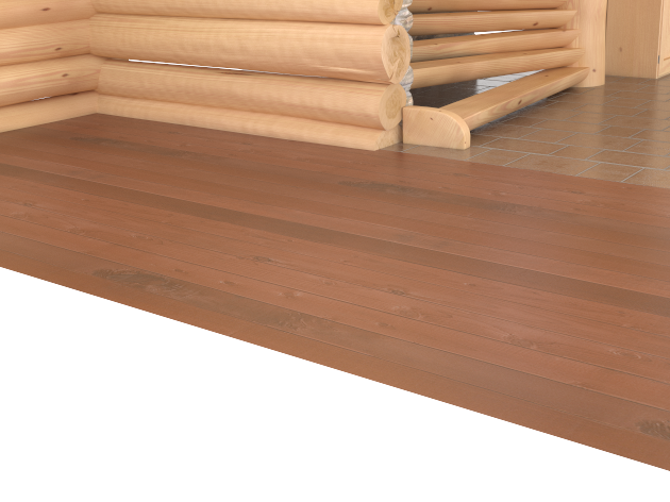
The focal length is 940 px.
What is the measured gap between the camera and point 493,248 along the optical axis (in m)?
4.68

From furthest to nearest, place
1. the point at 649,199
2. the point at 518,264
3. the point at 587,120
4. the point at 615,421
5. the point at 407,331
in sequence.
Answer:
1. the point at 587,120
2. the point at 649,199
3. the point at 518,264
4. the point at 407,331
5. the point at 615,421

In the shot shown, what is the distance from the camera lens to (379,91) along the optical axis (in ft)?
22.1

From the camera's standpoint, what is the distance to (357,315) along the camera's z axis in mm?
3926

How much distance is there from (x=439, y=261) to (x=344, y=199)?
122cm

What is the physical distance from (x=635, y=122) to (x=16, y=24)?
512 cm

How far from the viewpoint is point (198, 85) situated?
776 cm

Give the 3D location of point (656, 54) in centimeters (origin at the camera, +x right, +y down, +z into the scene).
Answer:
(330, -201, 952)

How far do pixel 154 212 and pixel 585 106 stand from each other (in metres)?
4.37

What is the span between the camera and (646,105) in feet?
26.8

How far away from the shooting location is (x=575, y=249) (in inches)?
182

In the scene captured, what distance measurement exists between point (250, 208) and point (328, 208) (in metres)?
0.45

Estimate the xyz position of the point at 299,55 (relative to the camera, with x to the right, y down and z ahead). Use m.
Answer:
(-0.26, -1.45, 6.99)

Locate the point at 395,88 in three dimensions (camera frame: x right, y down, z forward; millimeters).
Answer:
(438, -1182, 6830)

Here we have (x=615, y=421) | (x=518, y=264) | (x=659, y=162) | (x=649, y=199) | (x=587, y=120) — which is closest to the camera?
(x=615, y=421)

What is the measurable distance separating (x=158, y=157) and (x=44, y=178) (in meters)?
0.84

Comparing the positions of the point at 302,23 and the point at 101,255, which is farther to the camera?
the point at 302,23

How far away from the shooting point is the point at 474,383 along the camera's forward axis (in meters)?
3.31

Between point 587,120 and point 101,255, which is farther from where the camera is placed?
point 587,120

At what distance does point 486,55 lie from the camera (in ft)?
27.6

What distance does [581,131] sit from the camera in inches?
285

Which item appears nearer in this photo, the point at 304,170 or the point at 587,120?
the point at 304,170

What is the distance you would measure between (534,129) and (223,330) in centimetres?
427
